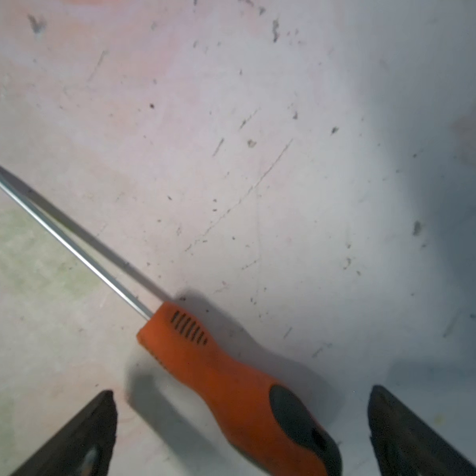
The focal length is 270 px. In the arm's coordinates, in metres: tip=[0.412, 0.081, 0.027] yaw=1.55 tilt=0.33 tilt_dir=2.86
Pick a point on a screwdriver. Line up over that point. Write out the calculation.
Screwdriver: at (266, 423)
Spot straight below the gripper: (233, 399)
Offset right in the image ≈ 0.010 m
Offset up in the image ≈ -0.002 m
Image right, in the arm's axes = (cos(yaw), sin(yaw)) = (cos(1.55), sin(1.55)) = (0.021, 1.000)
Image up, in the arm's axes = (-sin(yaw), cos(yaw)) = (-1.000, 0.021)
Move = offset right * image right + offset up * image up = 0.010 * (0.021, 1.000) + (-0.002) * (-1.000, 0.021) = (0.002, 0.010) m
Target = tip + move = (0.412, 0.081) + (0.002, 0.010) = (0.414, 0.091) m
Length of the move = sqrt(0.002^2 + 0.010^2) = 0.010 m
Already lined up (within 0.02 m)? 0.010 < 0.02, so yes
